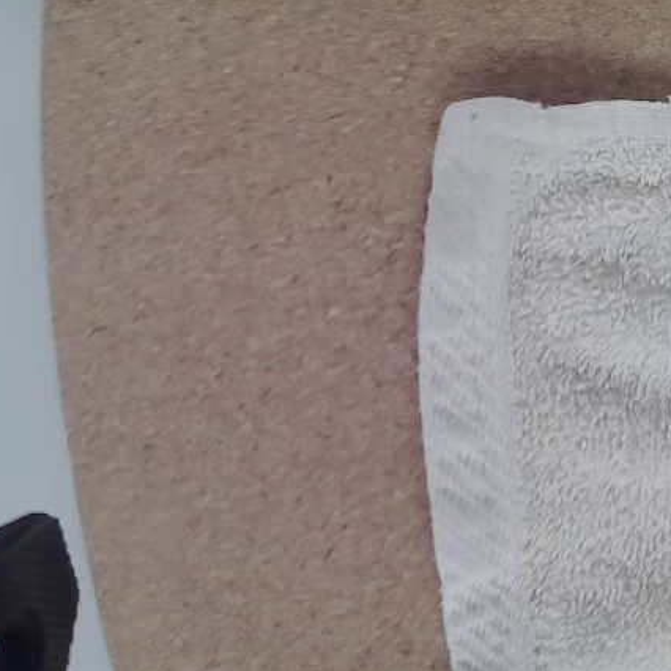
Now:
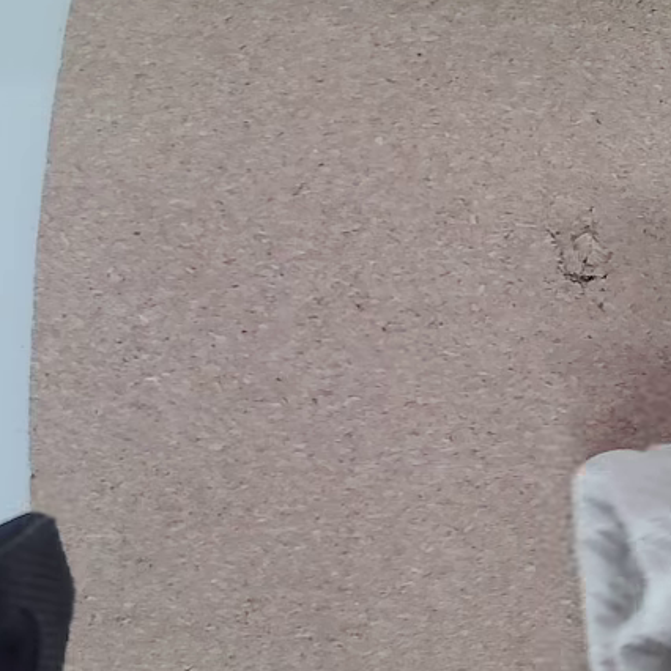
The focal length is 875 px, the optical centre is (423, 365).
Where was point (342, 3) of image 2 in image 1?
[331, 343]
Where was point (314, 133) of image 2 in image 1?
[333, 492]
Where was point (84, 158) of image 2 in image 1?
[119, 532]
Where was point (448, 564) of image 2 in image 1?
out of view
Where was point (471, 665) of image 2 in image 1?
out of view
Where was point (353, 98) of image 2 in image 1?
[365, 451]
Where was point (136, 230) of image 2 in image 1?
[188, 597]
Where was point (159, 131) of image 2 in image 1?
[183, 504]
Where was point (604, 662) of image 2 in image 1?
out of view
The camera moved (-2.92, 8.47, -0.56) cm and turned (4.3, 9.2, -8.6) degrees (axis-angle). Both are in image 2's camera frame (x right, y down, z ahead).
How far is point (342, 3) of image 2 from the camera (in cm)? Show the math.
In image 1: (331, 343)
Lens distortion: too large to triangulate
Depth by eye ≈ 17.9 cm
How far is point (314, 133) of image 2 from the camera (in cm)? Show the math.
In image 1: (333, 492)
Lens distortion: too large to triangulate
Depth by eye ≈ 18.0 cm
